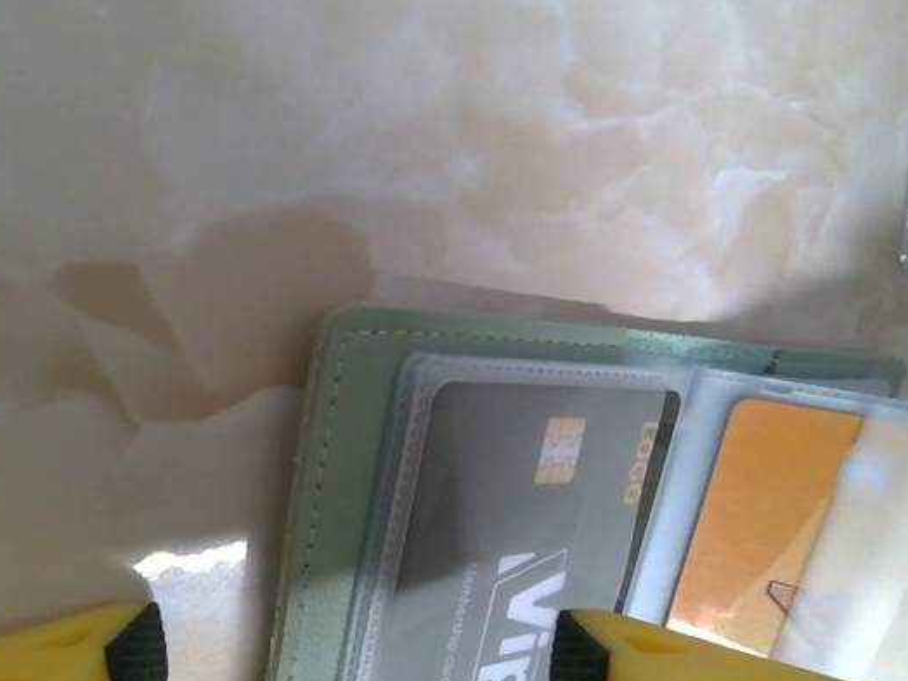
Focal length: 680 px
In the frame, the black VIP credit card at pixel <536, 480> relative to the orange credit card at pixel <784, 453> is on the left.
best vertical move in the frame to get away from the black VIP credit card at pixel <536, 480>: down
